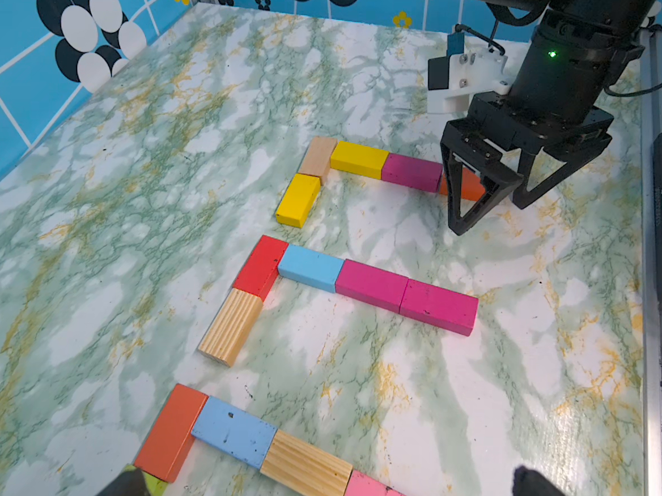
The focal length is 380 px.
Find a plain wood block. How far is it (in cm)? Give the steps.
Location: (300, 467)
Edge pixels: (268, 451), (345, 488)
Apparent span = √((345 − 268)² + (488 − 451)²) = 85 px
Physical span ≈ 5.8 cm
Depth = focal length × physical span ÷ apparent span = 380 × 5.8 ÷ 85 = 25.9 cm
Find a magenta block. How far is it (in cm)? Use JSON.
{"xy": [436, 306], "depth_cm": 32.0}
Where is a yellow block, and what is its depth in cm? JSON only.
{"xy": [300, 195], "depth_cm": 40.2}
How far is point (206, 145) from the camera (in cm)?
48.2
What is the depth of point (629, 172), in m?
0.397
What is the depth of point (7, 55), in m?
0.489
